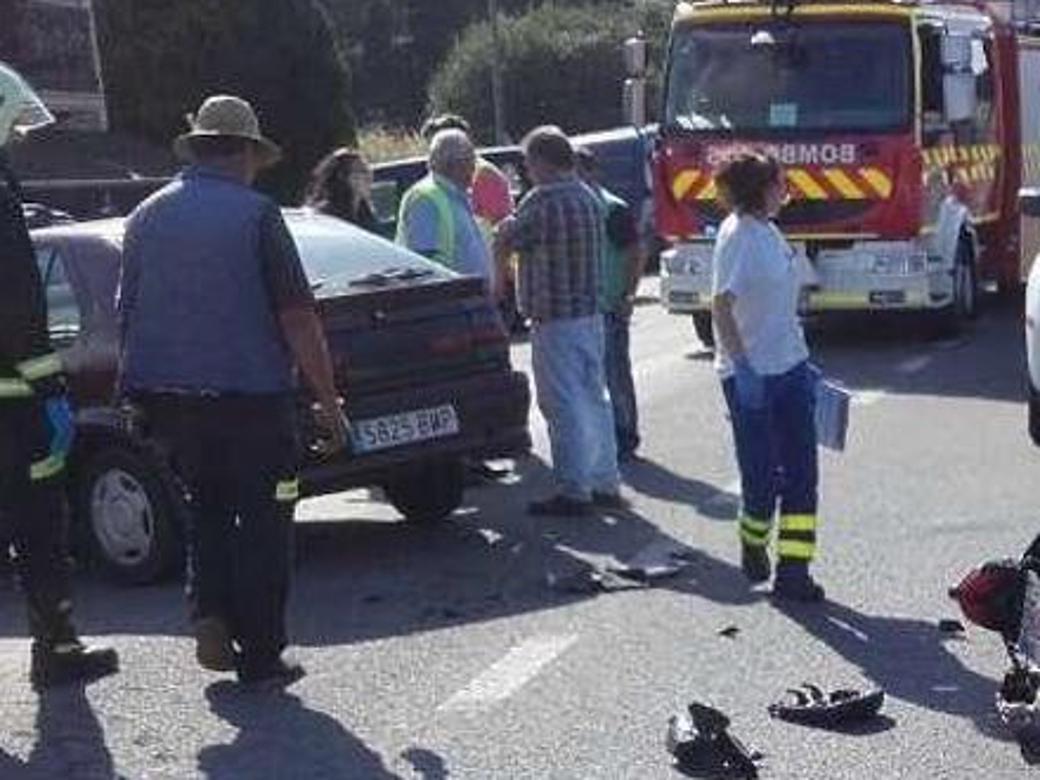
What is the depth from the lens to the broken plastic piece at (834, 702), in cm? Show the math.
Opposite edges: (771, 703), (882, 710)
Real size across the view ≈ 33.8 cm
Size in pixels = √((882 − 771)² + (710 − 703)²) = 111 px
Focal length ≈ 2330 px
Distance from the camera = focal length × real size / size in pixels = 2330 × 33.8 / 111 = 709.5 cm
